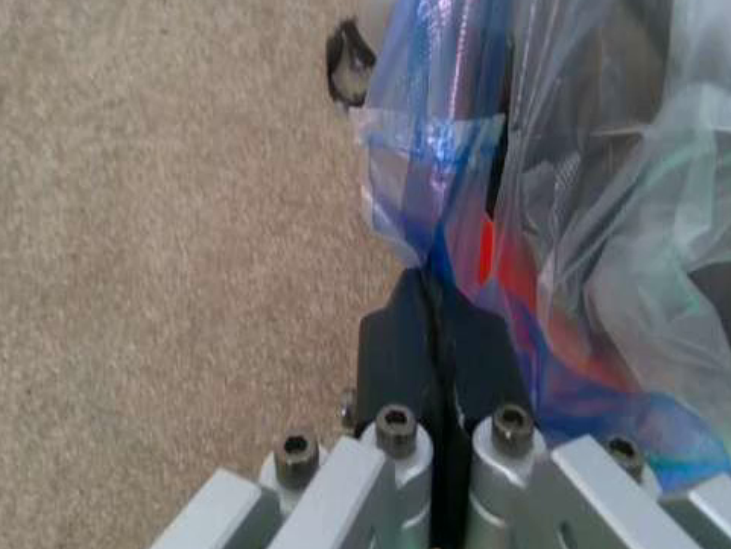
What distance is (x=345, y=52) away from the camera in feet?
1.331

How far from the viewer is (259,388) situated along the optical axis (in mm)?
325

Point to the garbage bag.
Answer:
(626, 160)

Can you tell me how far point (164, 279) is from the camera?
1.114 ft

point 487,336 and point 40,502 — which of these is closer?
point 487,336

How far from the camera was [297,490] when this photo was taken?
0.086 meters

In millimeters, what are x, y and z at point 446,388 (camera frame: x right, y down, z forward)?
(17, 18, 101)

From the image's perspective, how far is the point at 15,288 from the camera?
1.075ft

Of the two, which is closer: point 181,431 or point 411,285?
point 411,285

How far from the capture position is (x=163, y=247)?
0.346 metres

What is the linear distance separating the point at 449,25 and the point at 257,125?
0.931 feet

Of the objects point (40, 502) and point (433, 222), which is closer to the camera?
point (433, 222)

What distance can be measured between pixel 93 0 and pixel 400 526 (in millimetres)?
429

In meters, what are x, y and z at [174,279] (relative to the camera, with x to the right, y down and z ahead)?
(-0.130, 0.003, 0.340)

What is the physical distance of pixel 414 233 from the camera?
0.440 feet

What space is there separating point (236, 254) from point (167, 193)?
6.1 centimetres

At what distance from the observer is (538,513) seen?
0.260 feet

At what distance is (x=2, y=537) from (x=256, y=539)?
0.299 m
